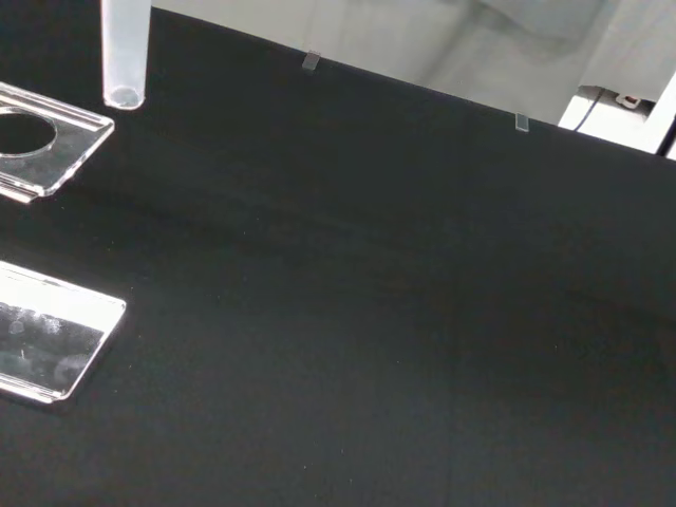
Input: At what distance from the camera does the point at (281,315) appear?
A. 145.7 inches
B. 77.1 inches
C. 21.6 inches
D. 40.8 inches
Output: C
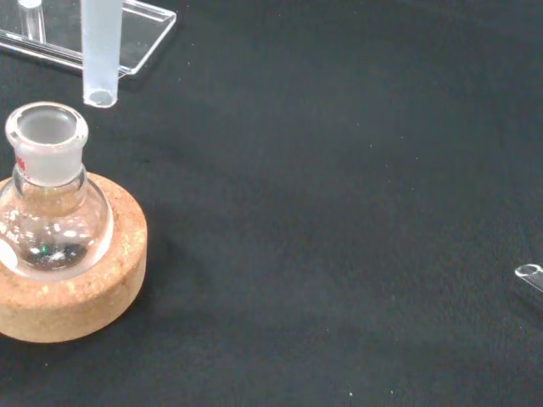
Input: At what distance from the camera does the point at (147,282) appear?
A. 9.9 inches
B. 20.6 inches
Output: A
